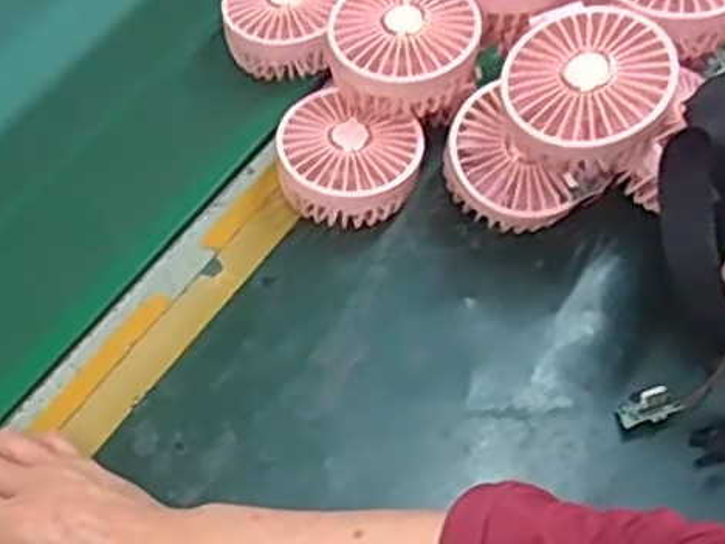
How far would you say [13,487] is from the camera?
445mm

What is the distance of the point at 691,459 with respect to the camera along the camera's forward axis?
53.7 cm

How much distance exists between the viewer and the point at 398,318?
22.93 inches

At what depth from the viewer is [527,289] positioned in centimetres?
59.3

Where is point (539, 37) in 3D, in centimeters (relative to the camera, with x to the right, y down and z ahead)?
(9.4, -12.6, 56.8)

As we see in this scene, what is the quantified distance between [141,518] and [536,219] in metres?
0.293

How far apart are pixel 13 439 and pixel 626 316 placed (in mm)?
366

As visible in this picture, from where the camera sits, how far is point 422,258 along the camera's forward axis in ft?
1.989

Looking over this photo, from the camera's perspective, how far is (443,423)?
543 millimetres

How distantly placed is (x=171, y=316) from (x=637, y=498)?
0.284 metres

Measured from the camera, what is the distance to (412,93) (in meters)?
0.604

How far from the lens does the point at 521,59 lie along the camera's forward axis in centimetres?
56.5

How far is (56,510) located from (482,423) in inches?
9.63

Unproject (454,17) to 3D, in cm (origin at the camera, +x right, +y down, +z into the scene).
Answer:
(5.0, -14.6, 59.8)

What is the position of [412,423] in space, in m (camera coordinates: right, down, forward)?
(0.027, 0.090, 0.542)

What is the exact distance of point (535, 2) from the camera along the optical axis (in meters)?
0.610
